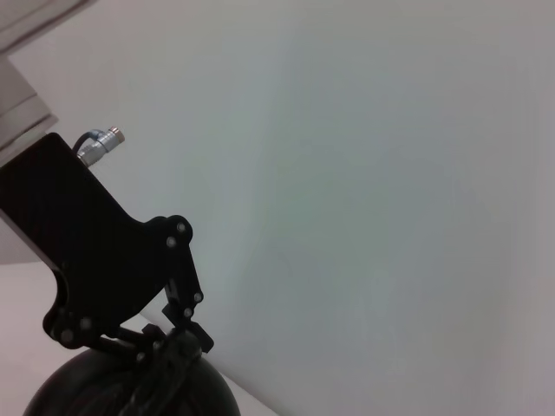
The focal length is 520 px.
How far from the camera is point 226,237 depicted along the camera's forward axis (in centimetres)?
56.6

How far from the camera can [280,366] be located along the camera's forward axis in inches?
20.76

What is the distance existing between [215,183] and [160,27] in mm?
193

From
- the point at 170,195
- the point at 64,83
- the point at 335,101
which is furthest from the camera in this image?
the point at 64,83

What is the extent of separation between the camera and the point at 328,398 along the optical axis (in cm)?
49.0

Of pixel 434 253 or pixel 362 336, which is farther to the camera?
pixel 362 336

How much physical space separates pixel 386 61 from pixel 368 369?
0.848 ft

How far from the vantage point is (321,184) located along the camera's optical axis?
1.548 feet

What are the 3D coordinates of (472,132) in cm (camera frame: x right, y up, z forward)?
(13.5, 5.5, 37.8)

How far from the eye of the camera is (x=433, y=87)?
1.292 feet

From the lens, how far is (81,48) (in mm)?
728

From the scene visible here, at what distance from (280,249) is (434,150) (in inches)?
7.27

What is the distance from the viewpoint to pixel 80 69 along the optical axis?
28.99 inches

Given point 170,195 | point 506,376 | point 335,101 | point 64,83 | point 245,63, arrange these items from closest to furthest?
point 506,376, point 335,101, point 245,63, point 170,195, point 64,83

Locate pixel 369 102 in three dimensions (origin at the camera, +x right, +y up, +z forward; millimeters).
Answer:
(71, 87, 430)

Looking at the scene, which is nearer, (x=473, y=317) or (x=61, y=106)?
(x=473, y=317)

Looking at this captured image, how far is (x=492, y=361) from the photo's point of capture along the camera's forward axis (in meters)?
0.384

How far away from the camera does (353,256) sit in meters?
0.456

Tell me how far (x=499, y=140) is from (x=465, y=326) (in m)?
0.139

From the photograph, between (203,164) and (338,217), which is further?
(203,164)

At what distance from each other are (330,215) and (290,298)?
0.322 ft

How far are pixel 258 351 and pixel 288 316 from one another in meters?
0.062

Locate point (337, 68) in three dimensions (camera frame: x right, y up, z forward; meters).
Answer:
(0.046, 0.119, 0.447)
